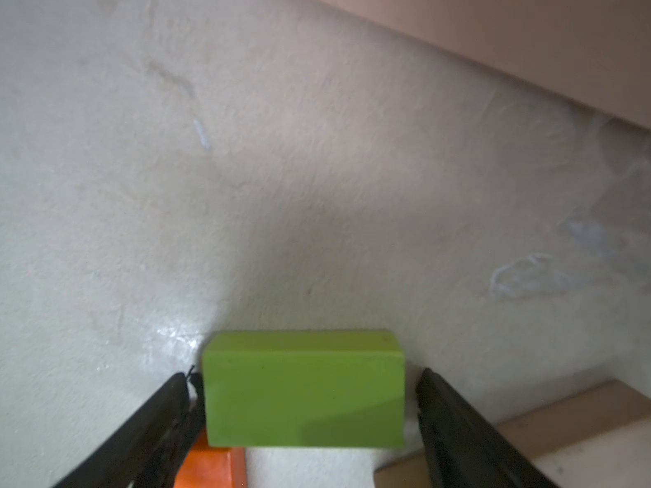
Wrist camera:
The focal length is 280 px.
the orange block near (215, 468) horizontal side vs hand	Left.
